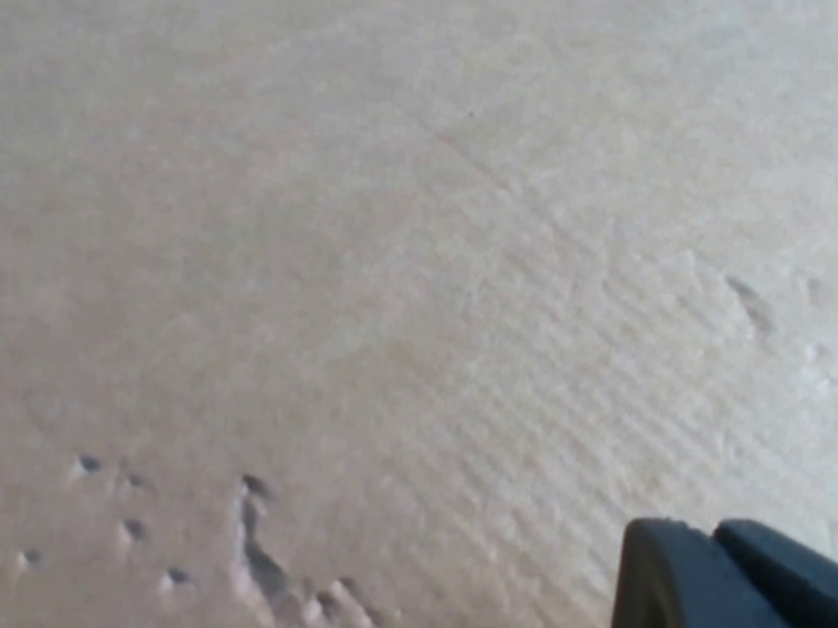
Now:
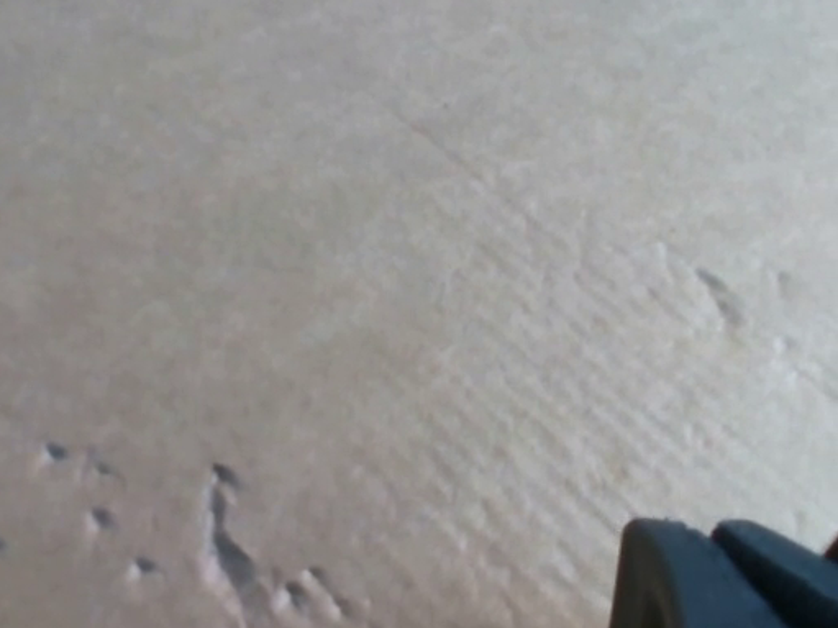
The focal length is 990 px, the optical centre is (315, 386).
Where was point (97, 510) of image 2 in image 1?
[130, 522]
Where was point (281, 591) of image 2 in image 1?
[312, 601]
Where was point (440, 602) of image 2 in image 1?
[471, 613]
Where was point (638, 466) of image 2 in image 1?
[669, 475]
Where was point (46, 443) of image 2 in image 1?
[79, 455]
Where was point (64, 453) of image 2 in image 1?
[97, 465]
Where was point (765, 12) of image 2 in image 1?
[791, 17]
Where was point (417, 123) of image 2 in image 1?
[443, 133]
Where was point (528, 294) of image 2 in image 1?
[556, 303]
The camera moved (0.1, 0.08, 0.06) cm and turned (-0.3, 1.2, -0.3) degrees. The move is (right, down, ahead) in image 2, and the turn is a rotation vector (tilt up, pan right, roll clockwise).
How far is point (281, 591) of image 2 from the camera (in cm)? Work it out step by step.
Same point in image 1: (312, 601)
Lens distortion: small
Without the rotation = (312, 601) rotated by (0.3, -1.2, 0.3) degrees = (290, 596)
Disparity in x = 290 − 281 = 9 px, too small to triangulate
Estimated depth ≈ 11.1 cm
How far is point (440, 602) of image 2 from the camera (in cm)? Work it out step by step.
Same point in image 1: (471, 613)
Lens distortion: small
Without the rotation = (471, 613) rotated by (0.3, -1.2, 0.3) degrees = (448, 608)
Disparity in x = 448 − 440 = 8 px, too small to triangulate
Estimated depth ≈ 11.4 cm
